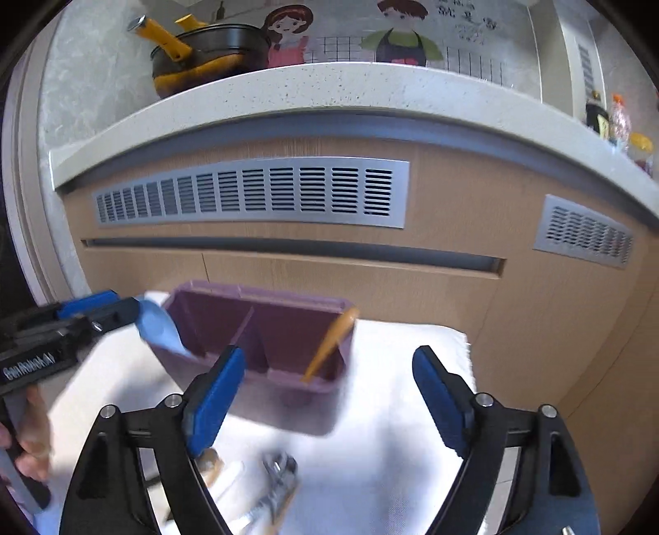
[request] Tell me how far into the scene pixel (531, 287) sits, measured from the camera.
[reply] 10.3 inches
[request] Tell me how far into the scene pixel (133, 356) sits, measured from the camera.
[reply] 10.0 inches
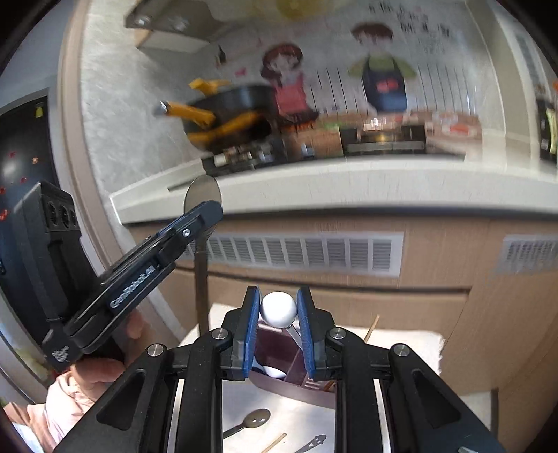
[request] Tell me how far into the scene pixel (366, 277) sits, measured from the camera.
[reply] 12.0 inches
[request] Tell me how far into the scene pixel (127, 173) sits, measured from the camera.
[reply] 22.5 inches
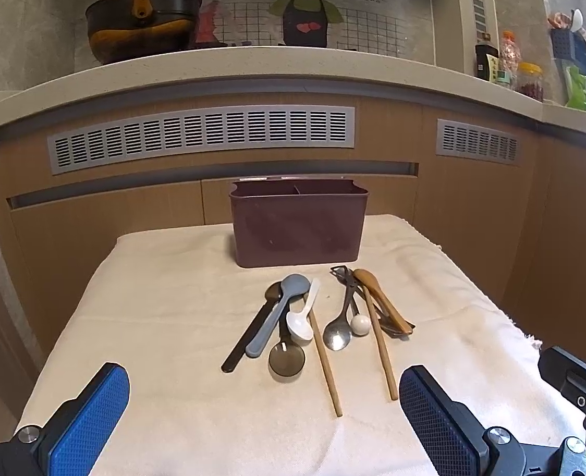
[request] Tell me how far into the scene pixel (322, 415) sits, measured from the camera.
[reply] 9.0 inches
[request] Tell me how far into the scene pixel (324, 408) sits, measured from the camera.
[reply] 9.2 inches
